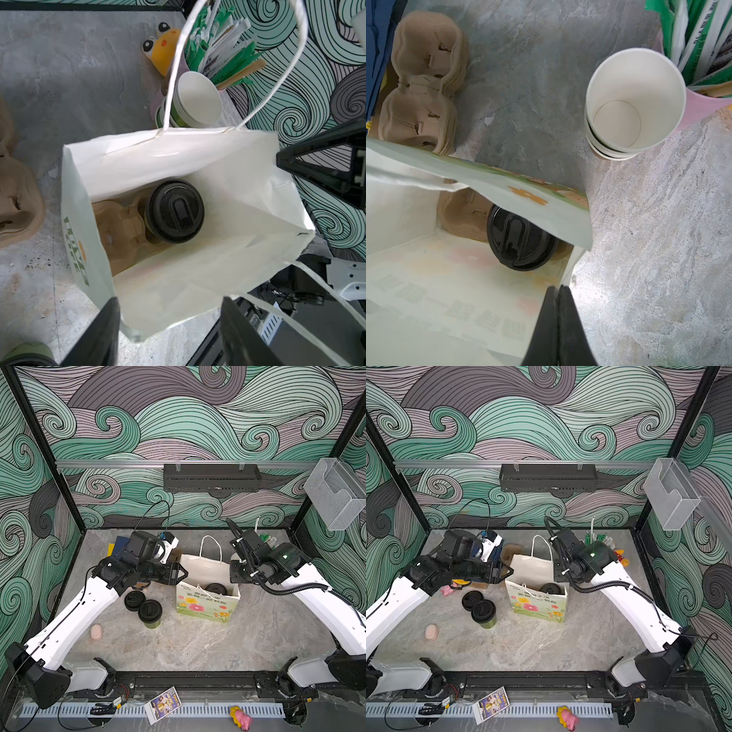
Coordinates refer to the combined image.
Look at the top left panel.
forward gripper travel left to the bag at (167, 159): 16 cm.
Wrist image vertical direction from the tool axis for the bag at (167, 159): Up.
